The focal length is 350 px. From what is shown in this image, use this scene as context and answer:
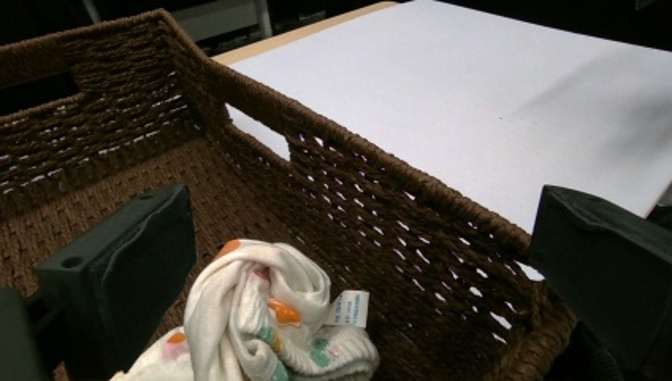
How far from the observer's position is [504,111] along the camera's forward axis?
380mm

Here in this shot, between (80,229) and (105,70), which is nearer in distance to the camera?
(80,229)

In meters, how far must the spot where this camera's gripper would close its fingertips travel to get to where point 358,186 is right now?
0.05

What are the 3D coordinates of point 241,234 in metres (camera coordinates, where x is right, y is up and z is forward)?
(-0.073, -0.034, 0.266)

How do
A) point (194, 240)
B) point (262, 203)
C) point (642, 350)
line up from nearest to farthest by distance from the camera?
point (642, 350) → point (194, 240) → point (262, 203)

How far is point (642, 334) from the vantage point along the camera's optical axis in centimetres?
6.0

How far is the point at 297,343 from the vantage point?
168 millimetres

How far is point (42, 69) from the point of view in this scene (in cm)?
28.5

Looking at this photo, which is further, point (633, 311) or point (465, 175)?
point (465, 175)

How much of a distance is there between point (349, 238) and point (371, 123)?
0.653 feet

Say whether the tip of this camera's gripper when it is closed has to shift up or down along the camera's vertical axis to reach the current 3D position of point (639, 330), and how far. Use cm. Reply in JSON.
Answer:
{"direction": "down", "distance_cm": 1.7}

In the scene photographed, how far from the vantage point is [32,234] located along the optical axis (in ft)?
0.90

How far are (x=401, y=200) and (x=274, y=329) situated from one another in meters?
0.08

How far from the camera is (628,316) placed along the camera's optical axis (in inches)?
2.46

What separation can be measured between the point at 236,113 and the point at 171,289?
1.125 ft

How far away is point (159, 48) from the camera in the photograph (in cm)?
33.0

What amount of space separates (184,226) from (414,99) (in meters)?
0.36

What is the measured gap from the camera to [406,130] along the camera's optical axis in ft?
1.18

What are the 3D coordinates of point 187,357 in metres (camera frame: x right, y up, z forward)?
(-0.083, -0.093, 0.190)

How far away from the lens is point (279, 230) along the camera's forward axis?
267 millimetres

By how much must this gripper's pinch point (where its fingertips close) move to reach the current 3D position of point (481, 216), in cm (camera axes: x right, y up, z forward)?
(4.0, -0.1, 0.3)

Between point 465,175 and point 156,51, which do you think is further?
point 156,51

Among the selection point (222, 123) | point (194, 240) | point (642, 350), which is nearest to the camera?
point (642, 350)

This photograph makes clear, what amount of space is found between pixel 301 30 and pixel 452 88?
1.052ft

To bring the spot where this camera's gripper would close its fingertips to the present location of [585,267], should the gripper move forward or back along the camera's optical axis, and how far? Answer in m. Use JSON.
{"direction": "back", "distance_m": 0.042}

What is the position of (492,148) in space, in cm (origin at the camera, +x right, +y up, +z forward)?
(15.2, 4.1, 33.4)
